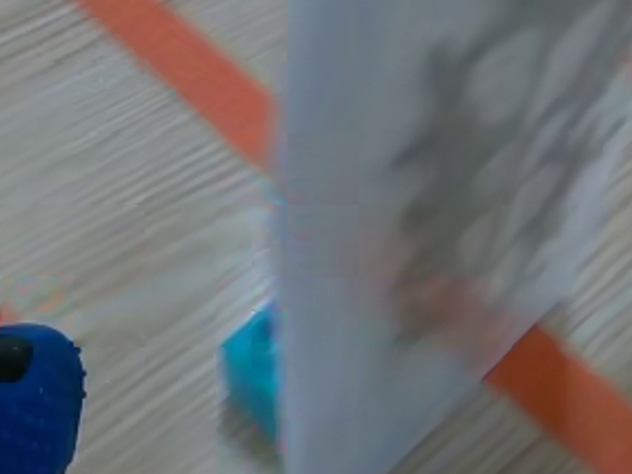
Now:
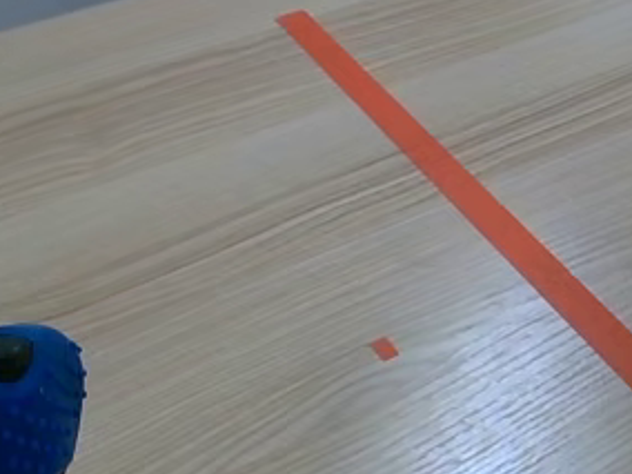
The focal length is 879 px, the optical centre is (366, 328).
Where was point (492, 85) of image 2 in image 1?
out of view
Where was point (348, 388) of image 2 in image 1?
out of view
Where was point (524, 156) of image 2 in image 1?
out of view
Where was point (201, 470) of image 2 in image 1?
out of view
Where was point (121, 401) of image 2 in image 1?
out of view
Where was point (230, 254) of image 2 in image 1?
out of view
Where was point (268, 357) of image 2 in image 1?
out of view
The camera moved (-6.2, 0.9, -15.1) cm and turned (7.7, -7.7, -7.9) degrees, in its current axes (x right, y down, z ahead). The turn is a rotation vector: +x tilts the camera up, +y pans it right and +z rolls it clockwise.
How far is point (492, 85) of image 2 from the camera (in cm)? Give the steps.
Match in image 1: out of view, so can't triangulate
Depth ≈ 46.1 cm
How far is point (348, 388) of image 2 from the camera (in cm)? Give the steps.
Match in image 1: out of view, so can't triangulate
Depth ≈ 33.4 cm
